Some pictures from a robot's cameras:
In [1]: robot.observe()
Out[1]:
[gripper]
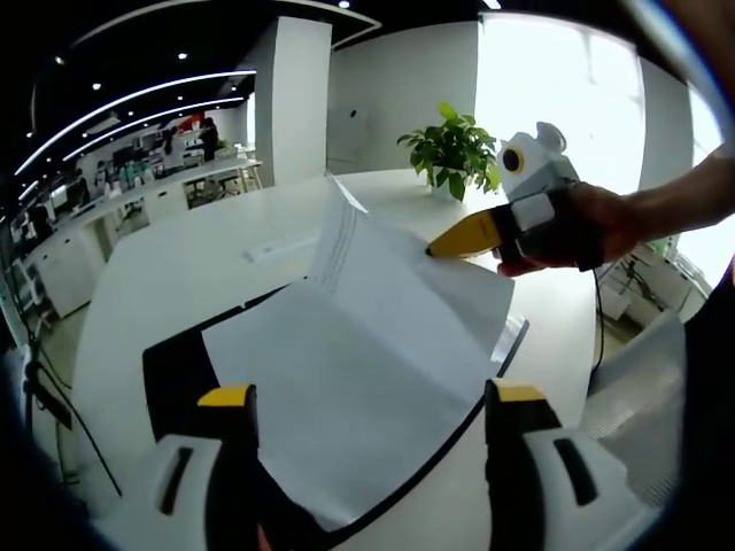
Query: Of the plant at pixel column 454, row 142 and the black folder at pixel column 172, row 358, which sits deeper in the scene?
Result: plant
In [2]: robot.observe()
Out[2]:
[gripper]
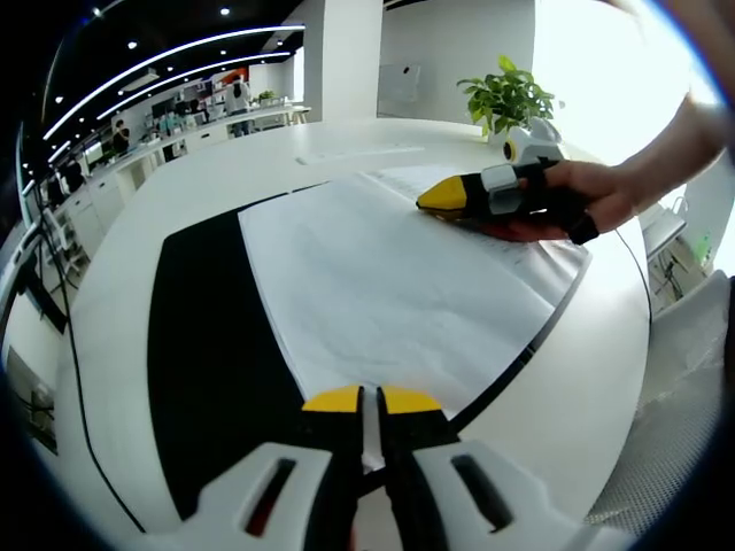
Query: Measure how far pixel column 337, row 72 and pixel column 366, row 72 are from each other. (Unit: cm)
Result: 38.6
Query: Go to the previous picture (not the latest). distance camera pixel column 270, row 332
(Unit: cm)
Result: 28.1
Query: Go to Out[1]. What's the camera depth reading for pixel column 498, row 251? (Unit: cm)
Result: 17.7
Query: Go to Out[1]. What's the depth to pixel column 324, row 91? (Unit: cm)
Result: 224.4
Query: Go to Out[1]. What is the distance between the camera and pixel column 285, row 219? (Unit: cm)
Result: 60.8
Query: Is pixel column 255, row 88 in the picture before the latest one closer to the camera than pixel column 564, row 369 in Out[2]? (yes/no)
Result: no
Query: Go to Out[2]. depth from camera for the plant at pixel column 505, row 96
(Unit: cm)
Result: 54.0
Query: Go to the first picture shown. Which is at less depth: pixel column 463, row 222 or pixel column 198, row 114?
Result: pixel column 463, row 222
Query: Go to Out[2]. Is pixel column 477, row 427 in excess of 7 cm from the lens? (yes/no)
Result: yes
